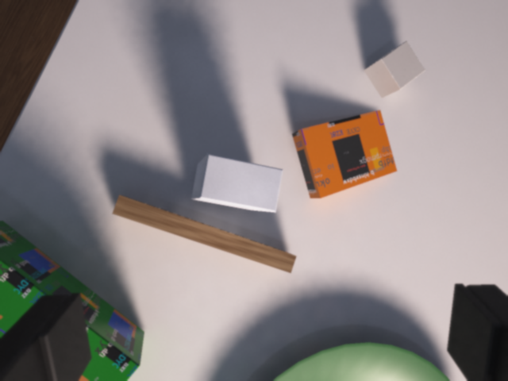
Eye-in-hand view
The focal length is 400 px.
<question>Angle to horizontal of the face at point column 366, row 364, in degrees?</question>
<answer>25°</answer>
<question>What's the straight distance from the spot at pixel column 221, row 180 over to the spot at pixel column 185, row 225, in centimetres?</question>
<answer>6.4 cm</answer>
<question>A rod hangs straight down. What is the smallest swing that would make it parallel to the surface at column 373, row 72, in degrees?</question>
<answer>0°</answer>
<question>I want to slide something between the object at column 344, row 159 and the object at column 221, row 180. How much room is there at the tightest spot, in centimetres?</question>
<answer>3.9 cm</answer>
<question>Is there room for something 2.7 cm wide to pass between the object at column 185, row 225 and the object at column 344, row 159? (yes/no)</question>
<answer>Yes</answer>
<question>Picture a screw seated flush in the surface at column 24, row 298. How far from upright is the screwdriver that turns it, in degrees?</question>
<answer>0°</answer>
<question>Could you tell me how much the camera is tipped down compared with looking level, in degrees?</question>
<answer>77°</answer>
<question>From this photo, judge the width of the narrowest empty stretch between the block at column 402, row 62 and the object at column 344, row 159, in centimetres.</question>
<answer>1.0 cm</answer>
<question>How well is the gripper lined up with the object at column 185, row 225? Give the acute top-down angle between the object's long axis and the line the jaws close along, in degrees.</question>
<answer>21°</answer>
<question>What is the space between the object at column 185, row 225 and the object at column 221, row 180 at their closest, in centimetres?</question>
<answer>1.5 cm</answer>
